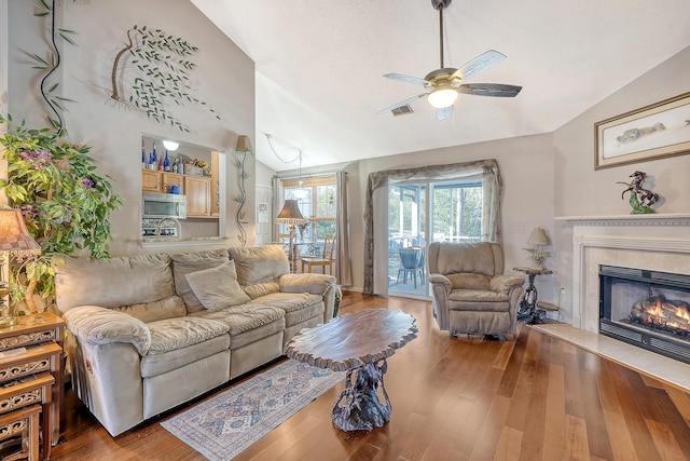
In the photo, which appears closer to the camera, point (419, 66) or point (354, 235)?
point (419, 66)

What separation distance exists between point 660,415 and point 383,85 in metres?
3.70

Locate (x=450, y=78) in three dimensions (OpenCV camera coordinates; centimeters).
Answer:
(73, -106, 220)

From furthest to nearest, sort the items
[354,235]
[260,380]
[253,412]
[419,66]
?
[354,235] → [419,66] → [260,380] → [253,412]

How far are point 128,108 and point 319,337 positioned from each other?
263 cm

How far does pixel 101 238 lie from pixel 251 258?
1.37 m

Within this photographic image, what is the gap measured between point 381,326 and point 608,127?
3.37 metres

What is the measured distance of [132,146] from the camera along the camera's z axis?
2.84 m

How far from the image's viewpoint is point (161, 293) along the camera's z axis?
8.77 feet

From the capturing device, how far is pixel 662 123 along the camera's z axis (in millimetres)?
2943

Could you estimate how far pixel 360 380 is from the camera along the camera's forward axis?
199 cm

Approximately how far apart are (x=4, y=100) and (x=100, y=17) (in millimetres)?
1133

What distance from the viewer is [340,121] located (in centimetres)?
459

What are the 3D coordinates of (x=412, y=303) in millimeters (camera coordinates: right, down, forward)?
(1072, 1166, 5008)

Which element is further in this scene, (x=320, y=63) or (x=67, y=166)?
(x=320, y=63)

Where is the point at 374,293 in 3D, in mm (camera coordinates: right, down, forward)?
(520, 1098, 5527)

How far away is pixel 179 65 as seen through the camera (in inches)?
126

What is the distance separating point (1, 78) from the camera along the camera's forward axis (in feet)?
6.63

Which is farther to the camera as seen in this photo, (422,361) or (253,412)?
(422,361)

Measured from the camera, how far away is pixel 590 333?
354 centimetres

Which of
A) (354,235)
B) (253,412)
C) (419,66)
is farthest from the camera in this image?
(354,235)

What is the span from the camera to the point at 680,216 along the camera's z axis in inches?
107

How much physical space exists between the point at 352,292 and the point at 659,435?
426cm
